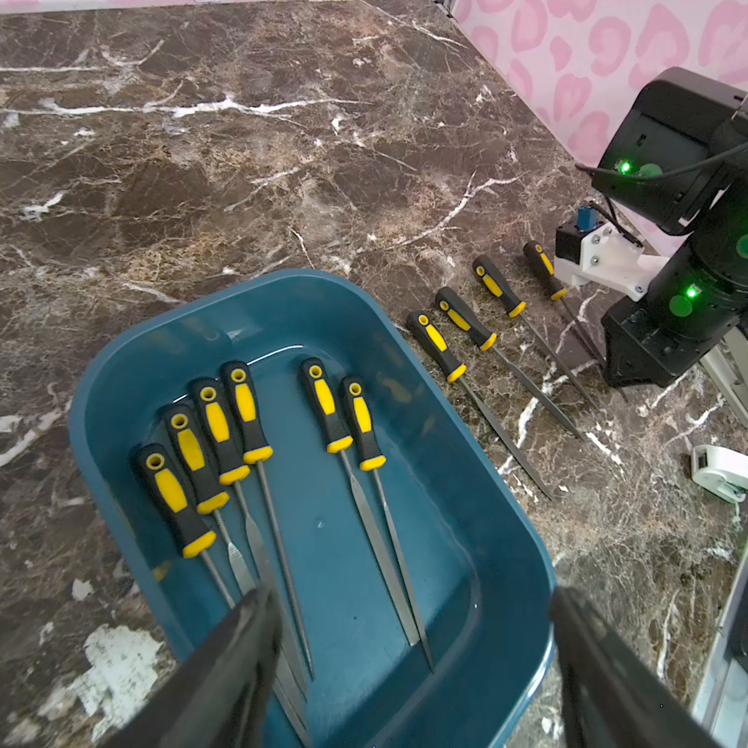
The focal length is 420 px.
1. Checking alignment with the storage box at (323,518): does the arm go left or right?
Left.
2. Report the distance the storage box at (323,518) lies ahead of the fingertips along the gripper's heading.
5 inches.
